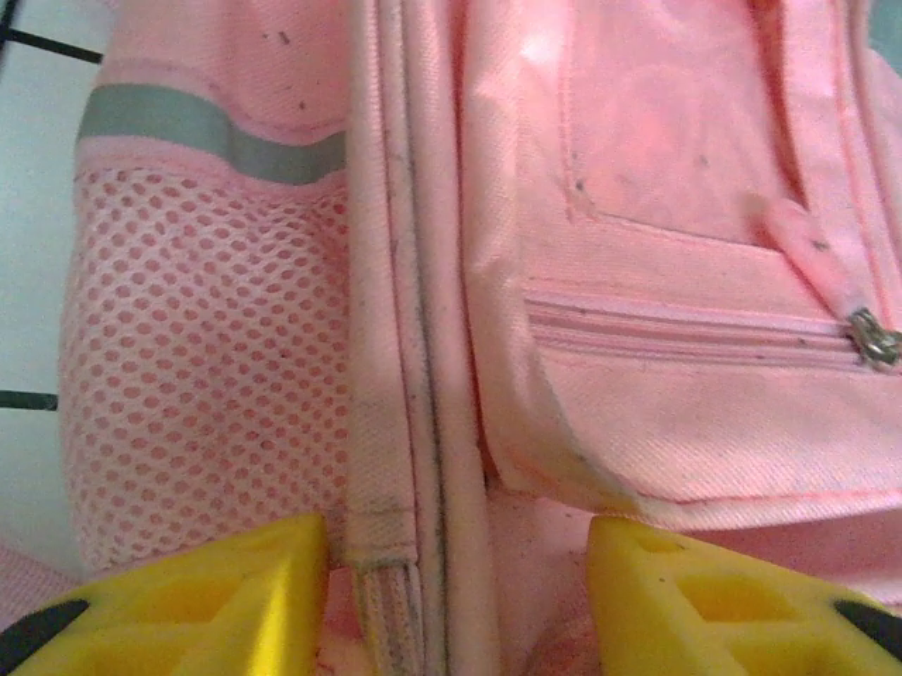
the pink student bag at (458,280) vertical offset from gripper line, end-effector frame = 0.041 meters up
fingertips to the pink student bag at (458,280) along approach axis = 0.015 meters
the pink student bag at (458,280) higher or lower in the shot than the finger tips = higher
